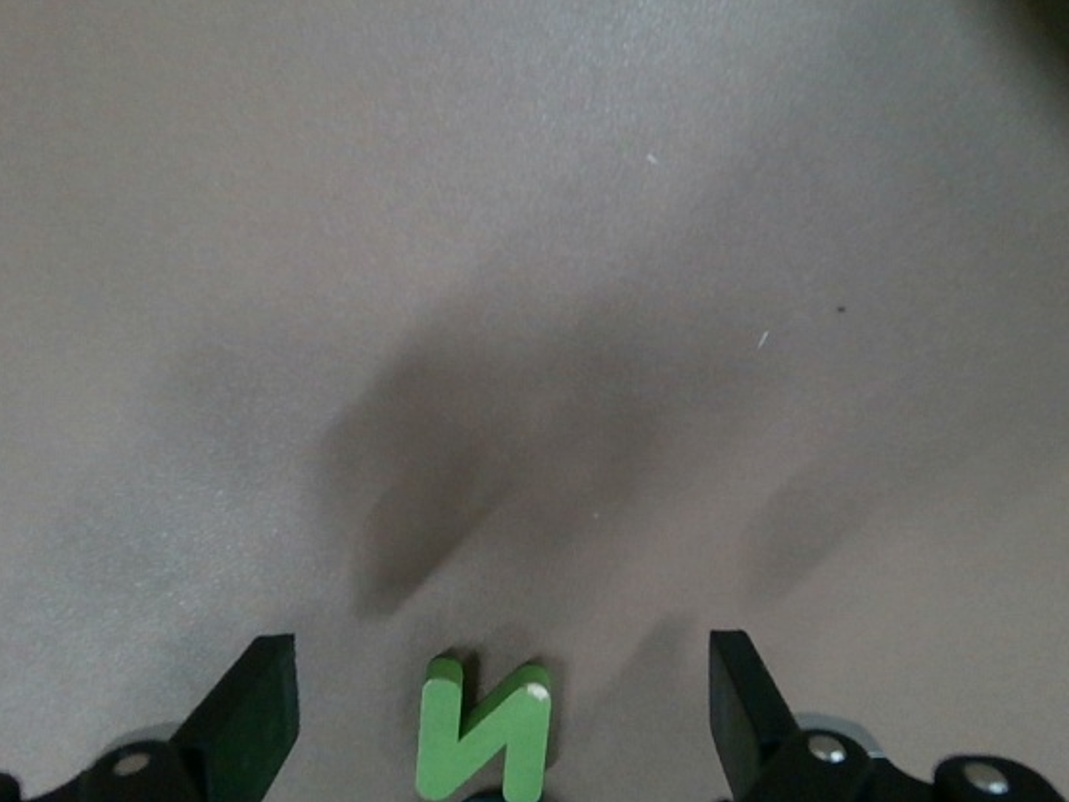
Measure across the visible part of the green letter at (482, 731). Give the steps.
True span ~ 3.0 cm
Opposite edges: (421, 727), (547, 737)
Span in the image = sqrt((547 - 421)**2 + (737 - 727)**2) = 126 px
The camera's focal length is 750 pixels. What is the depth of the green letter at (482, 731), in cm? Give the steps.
Distance from the camera = focal length * true span / span in the image = 750 * 3.0 / 126 = 17.9 cm
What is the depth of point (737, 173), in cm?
15.6
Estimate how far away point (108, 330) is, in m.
0.159
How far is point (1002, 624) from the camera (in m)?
0.176
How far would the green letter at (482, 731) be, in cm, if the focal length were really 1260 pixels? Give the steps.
Distance from the camera = focal length * true span / span in the image = 1260 * 3.0 / 126 = 30.0 cm
